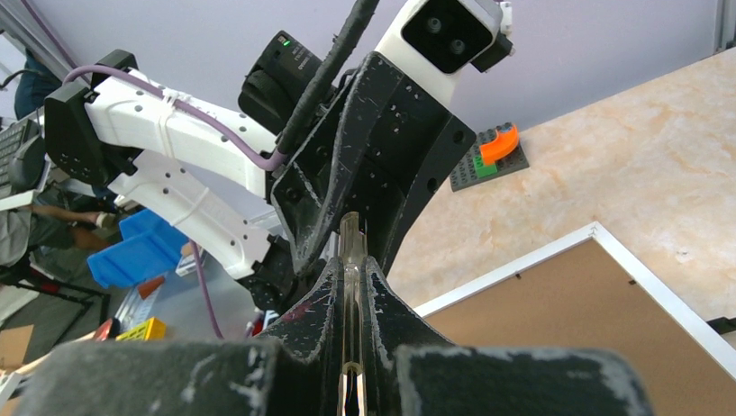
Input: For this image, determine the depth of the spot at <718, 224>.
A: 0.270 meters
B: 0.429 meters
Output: B
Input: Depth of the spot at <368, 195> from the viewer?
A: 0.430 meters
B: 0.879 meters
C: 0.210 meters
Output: C
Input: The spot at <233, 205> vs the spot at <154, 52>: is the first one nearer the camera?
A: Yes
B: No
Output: B
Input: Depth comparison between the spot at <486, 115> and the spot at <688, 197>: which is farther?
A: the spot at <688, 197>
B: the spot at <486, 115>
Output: B
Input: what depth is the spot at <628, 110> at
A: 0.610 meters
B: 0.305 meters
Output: A
